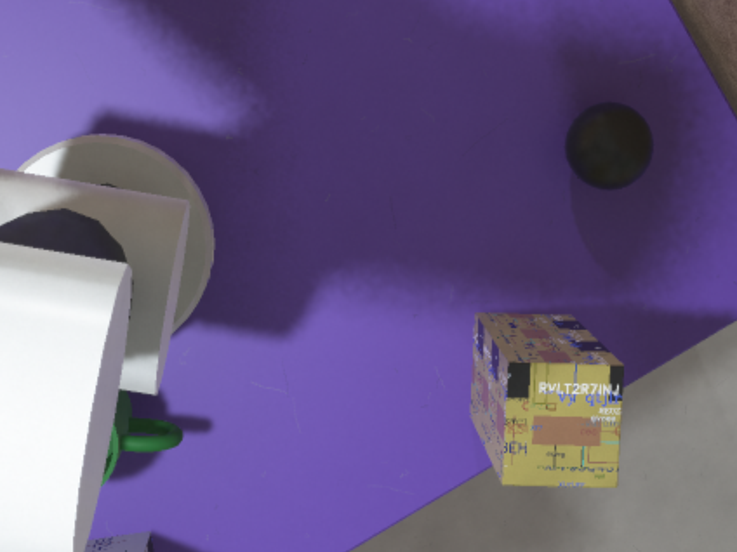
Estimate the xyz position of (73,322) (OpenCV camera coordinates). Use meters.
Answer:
(-0.095, 0.015, 0.567)

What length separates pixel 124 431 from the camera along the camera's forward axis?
110.1 centimetres

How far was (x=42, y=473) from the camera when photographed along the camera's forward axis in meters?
0.557

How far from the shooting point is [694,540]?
2.150 metres

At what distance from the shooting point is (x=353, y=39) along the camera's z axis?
3.700ft

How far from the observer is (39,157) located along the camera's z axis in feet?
3.597

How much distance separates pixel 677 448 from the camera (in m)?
2.135

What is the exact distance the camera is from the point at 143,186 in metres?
1.100

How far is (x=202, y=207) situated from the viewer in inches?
43.53
